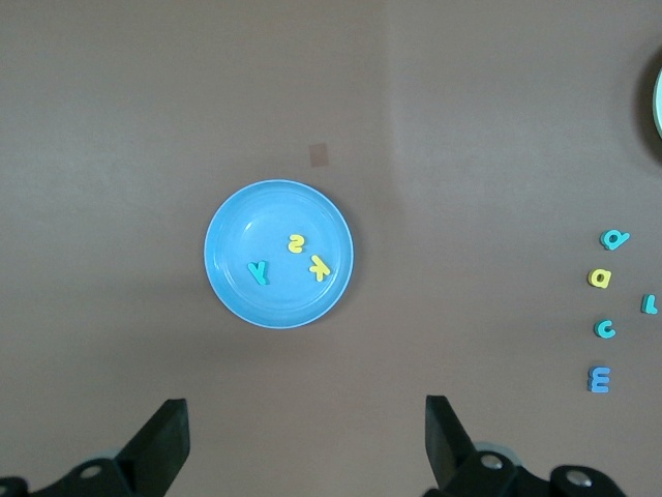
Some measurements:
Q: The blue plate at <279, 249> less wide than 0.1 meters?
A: no
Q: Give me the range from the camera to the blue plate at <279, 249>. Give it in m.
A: I'd estimate 0.548 meters.
